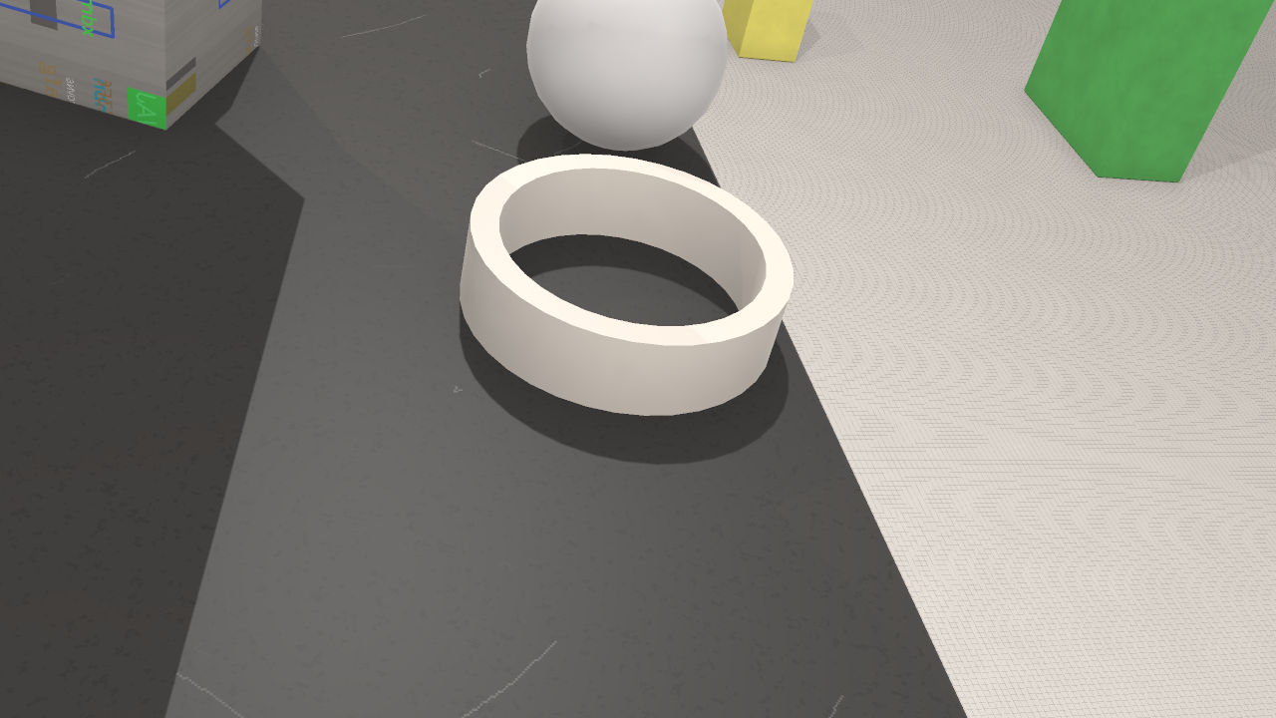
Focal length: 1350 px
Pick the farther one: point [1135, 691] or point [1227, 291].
point [1227, 291]

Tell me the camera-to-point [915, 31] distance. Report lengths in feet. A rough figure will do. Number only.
10

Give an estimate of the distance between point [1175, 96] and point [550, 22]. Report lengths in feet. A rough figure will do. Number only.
8

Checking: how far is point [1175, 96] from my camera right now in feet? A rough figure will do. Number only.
8

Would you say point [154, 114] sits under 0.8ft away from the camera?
no

